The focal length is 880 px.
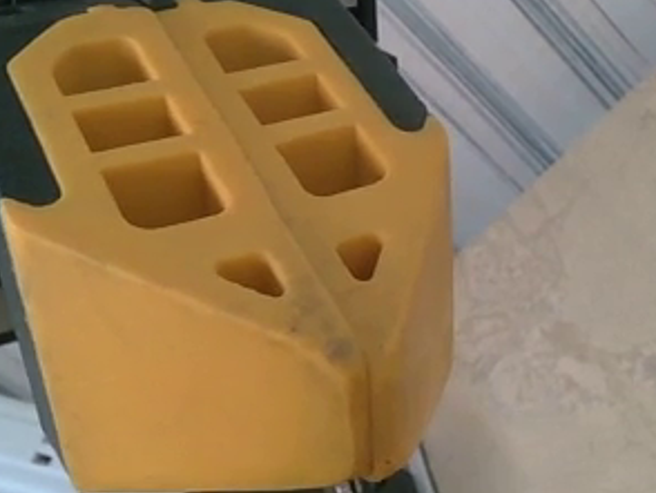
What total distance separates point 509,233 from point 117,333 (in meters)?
0.563

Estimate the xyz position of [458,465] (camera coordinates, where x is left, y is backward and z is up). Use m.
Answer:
(-0.077, -0.513, -0.128)

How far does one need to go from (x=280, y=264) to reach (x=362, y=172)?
0.023 meters

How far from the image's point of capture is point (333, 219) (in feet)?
0.292

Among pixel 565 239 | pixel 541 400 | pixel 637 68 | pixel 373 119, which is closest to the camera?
pixel 373 119

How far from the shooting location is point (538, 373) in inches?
20.03

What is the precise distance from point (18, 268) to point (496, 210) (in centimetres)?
66.0

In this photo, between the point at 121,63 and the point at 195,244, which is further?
the point at 121,63

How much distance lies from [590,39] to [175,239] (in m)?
0.642

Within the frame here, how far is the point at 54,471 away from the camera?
389mm

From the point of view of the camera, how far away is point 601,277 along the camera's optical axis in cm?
52.1

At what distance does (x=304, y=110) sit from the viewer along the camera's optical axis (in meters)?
0.108

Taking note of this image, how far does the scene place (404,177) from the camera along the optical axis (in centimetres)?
9.5

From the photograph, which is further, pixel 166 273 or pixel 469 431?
pixel 469 431

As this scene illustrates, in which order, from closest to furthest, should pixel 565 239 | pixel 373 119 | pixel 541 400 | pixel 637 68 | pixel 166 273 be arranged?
pixel 166 273
pixel 373 119
pixel 541 400
pixel 565 239
pixel 637 68

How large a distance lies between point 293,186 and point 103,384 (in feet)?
0.091

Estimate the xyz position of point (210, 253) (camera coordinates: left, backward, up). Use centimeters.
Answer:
(1.1, -8.3, -0.1)

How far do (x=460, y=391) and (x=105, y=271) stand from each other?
19.47 inches

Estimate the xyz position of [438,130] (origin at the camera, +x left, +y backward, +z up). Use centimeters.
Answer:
(-1.3, -10.1, 1.3)

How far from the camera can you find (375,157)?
98 millimetres

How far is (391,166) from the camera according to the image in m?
0.096

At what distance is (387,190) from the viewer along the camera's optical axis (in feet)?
0.305
